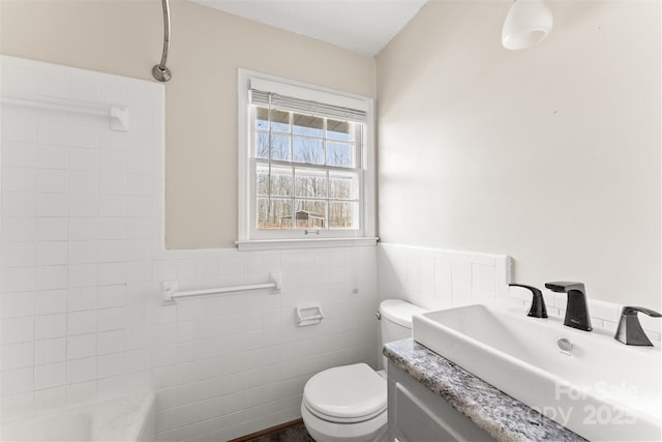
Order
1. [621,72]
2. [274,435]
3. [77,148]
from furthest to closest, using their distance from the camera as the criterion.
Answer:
1. [274,435]
2. [77,148]
3. [621,72]

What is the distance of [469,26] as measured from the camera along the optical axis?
1349 millimetres

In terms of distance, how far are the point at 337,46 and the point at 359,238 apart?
136 centimetres

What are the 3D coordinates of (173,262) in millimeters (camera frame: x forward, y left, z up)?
(1501, 853, -224)

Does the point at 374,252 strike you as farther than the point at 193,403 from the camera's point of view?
Yes

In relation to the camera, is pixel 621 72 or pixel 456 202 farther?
pixel 456 202

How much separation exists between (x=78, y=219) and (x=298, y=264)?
1136 millimetres

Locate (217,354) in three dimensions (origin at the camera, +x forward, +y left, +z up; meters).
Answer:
(1.58, 0.64, -0.76)

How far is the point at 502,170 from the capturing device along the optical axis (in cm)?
119

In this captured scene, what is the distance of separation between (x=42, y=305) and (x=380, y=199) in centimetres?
192

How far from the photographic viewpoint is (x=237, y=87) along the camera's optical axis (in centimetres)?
167

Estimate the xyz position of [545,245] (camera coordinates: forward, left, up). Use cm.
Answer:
(104, -80, -9)

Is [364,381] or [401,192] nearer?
[364,381]

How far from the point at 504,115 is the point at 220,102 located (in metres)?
1.48

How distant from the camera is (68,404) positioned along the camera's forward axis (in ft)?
4.28

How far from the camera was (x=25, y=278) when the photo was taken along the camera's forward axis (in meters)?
1.25

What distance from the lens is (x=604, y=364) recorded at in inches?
30.1

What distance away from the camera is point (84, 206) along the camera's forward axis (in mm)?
1340

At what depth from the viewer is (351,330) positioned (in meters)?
1.94

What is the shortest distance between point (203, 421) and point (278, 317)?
2.19 feet

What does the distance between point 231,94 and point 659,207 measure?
6.21 ft

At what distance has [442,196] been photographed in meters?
1.49

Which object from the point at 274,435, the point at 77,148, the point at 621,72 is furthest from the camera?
the point at 274,435
